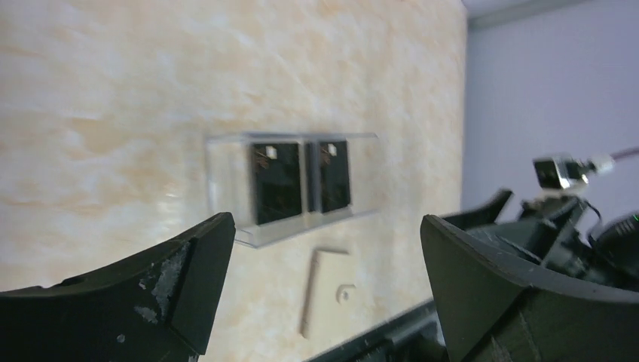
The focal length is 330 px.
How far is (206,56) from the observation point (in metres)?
0.295

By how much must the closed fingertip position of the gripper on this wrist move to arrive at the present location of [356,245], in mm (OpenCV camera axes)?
(47, 75, 329)

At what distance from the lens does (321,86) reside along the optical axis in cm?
41.4

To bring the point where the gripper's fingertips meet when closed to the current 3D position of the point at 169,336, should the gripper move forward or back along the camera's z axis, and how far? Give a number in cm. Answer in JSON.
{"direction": "back", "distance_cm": 5.9}

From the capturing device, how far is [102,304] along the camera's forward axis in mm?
63

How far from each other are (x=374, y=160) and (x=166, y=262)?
0.442 m

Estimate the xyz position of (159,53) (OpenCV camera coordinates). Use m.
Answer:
(-0.135, -0.104, 0.263)

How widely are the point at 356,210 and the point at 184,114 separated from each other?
0.904 ft

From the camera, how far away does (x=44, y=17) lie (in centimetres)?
20.9

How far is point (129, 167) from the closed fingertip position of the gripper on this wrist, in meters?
0.183

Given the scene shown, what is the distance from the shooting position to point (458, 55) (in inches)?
30.89

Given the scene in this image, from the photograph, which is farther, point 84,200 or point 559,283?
point 84,200

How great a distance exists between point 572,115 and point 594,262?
497 millimetres

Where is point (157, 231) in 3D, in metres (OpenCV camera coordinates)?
(-0.137, 0.041, 0.265)

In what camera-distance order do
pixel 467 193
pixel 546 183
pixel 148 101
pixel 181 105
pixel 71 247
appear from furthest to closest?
pixel 467 193 → pixel 546 183 → pixel 181 105 → pixel 148 101 → pixel 71 247

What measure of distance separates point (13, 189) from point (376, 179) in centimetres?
41.7

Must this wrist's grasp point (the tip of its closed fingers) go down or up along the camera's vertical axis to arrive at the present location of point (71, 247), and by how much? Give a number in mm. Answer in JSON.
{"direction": "down", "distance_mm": 27}

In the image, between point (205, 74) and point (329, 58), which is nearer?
point (205, 74)

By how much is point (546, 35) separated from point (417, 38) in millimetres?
391

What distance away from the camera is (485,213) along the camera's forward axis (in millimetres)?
447

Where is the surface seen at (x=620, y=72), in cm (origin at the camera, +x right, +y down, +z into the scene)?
(62.3, -22.9, 67.9)

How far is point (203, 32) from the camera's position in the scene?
292 millimetres

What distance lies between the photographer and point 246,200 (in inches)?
12.99

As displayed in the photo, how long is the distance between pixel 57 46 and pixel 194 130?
0.106 meters

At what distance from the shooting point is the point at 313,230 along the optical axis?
40.7cm

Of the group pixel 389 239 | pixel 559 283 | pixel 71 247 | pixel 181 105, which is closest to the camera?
pixel 559 283

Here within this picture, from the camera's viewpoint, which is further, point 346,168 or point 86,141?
point 346,168
